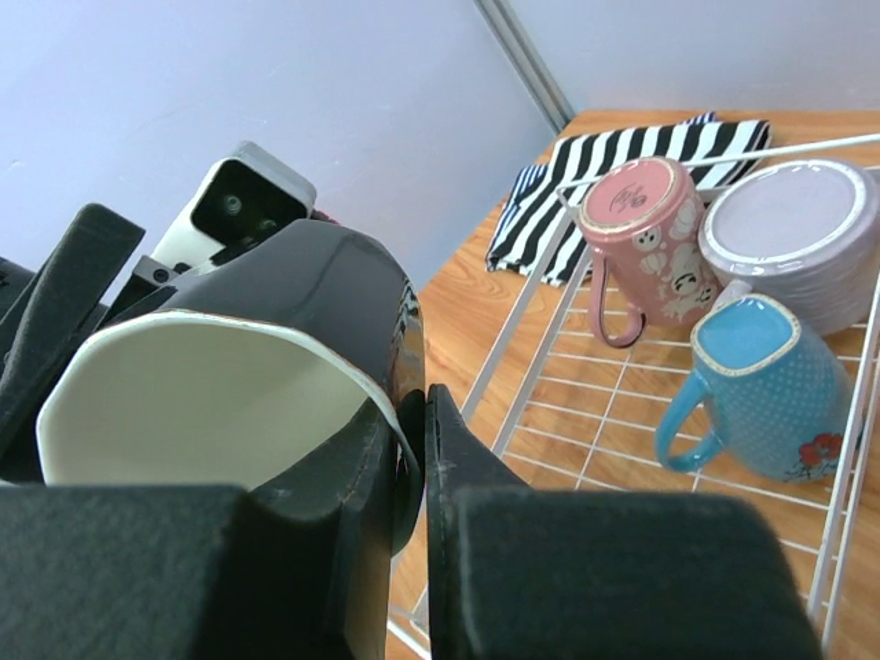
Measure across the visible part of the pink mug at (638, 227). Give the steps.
True span ≈ 13.4 cm
Opposite edges: (626, 164), (658, 325)
Apparent span = sqrt((658 - 626)^2 + (325 - 164)^2) = 164 px
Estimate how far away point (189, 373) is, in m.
0.130
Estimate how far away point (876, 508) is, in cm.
33.3
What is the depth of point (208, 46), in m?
0.643
